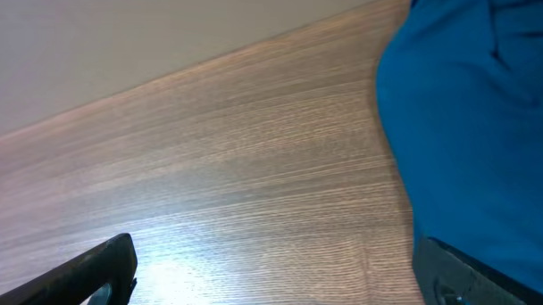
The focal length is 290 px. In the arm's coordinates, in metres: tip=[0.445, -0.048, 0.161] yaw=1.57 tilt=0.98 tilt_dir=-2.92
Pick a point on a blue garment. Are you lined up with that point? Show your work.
Blue garment: pixel (473, 72)
Spot straight below the gripper: (346, 285)
Error right in the image: about 0.135 m
Error up in the image: about 0.169 m
Image right, in the arm's axes = (cos(yaw), sin(yaw)) = (cos(1.57), sin(1.57)) = (0.001, 1.000)
Image up, in the arm's axes = (-sin(yaw), cos(yaw)) = (-1.000, 0.001)
Move = error right * image right + error up * image up = 0.135 * (0.001, 1.000) + 0.169 * (-1.000, 0.001) = (-0.169, 0.135) m
New position = tip + move = (0.445, -0.048) + (-0.169, 0.135) = (0.276, 0.087) m
Length of the move = sqrt((-0.169)^2 + 0.135^2) = 0.216 m
Lined up (within 0.02 m)? 0.216 >= 0.02, so no
